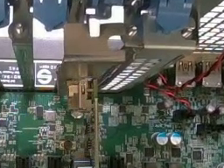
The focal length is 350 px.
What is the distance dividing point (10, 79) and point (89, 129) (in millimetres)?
65

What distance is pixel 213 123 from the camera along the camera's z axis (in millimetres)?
248

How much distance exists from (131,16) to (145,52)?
0.015 m

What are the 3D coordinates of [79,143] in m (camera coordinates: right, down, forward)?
(-0.022, 0.040, 0.229)

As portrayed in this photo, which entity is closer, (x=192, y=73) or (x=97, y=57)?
(x=97, y=57)

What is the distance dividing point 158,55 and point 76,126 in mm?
107

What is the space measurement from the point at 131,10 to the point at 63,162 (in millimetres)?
127

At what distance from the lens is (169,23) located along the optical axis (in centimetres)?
12.5

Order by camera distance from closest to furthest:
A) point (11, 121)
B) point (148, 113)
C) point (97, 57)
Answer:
point (97, 57) < point (11, 121) < point (148, 113)

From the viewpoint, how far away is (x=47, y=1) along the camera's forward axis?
113 mm

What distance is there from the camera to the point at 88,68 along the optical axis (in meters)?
0.154

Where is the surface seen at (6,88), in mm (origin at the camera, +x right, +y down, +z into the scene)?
(-69, 3, 221)

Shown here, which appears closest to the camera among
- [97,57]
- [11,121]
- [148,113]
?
[97,57]

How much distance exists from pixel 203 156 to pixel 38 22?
168 mm

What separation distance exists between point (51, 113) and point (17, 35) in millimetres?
113

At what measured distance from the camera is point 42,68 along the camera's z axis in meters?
0.169

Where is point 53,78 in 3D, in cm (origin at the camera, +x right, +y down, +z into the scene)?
(-3.3, -0.3, 19.4)

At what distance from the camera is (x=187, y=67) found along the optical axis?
23.7 cm

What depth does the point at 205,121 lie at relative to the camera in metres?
0.250

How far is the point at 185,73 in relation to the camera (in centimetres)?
23.7

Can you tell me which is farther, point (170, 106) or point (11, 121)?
point (170, 106)

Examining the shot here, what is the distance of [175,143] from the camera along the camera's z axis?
0.236 metres

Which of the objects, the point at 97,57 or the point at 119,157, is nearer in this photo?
the point at 97,57
